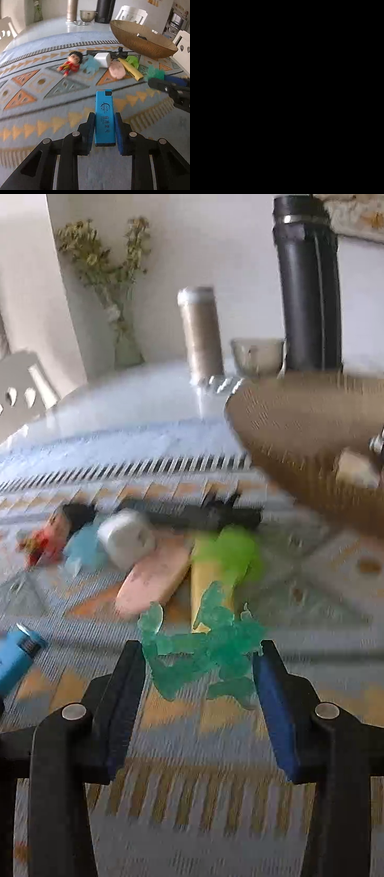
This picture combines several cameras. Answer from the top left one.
I'm wondering whether the blue lighter at x=104, y=116 is less wide than 0.93 centimeters. no
Tell me how far into the scene the red doll at x=71, y=64 sits, measured from the camera. In cm, please. approx. 18.7 centimeters
